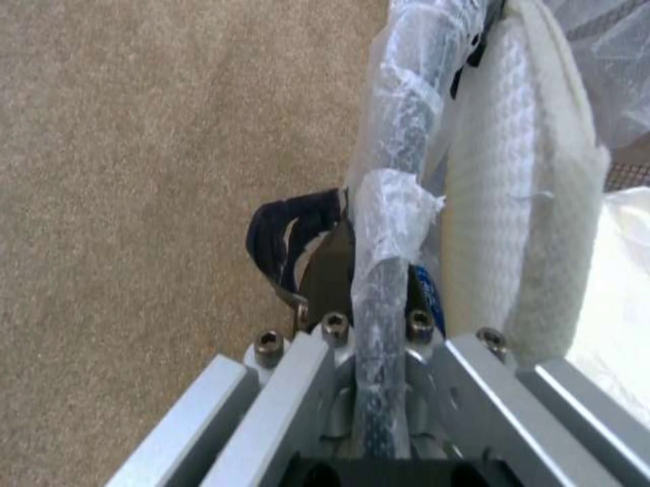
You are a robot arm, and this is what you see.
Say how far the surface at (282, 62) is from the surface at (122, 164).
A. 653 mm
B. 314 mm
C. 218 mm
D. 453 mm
C
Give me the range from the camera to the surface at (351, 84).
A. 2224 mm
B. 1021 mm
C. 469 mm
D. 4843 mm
C
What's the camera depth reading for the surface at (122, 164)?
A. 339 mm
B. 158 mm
A
